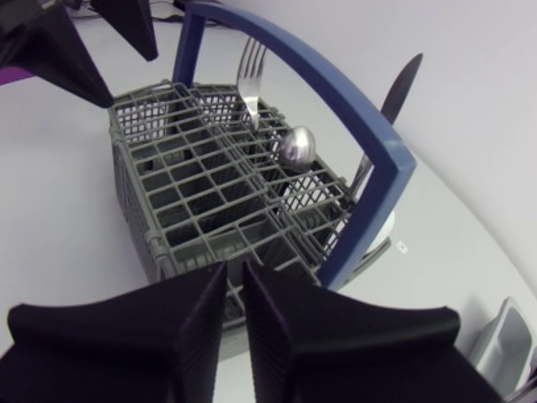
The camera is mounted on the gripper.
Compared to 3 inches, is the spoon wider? no
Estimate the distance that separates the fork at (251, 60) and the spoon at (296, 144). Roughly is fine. 3 inches
